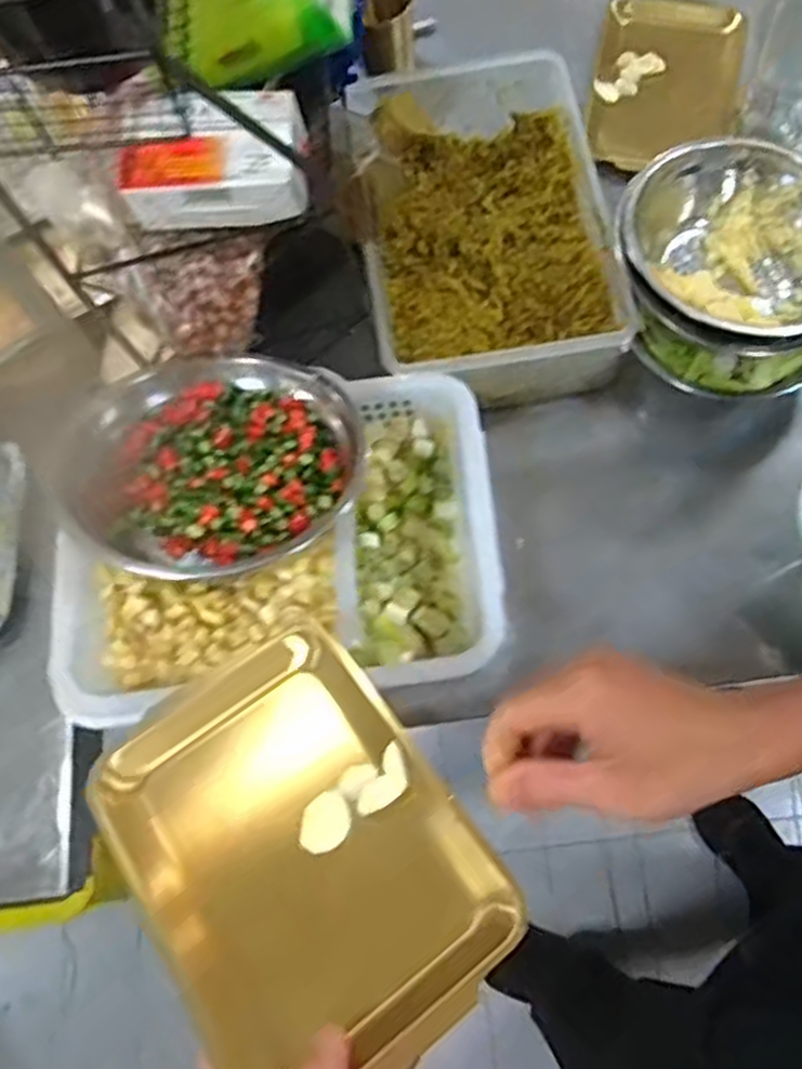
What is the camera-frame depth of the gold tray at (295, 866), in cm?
40.5
